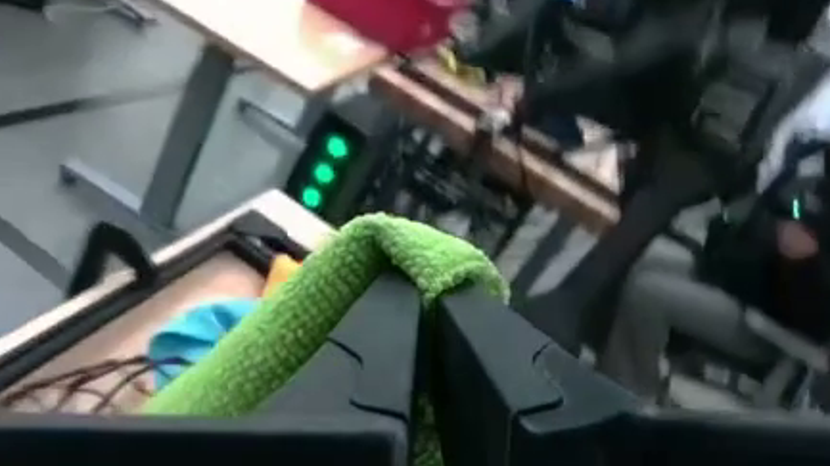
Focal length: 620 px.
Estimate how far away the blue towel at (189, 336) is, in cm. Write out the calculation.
Actual span ≈ 9.9 cm
Endpoints: (155, 362), (240, 299)
Span in pixels = √((240 - 155)² + (362 - 299)²) = 106 px
Depth = focal length · actual span / span in pixels = 620 · 9.9 / 106 = 57.9 cm
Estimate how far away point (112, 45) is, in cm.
326.3
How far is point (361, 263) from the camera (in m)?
0.101
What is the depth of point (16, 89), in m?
2.509
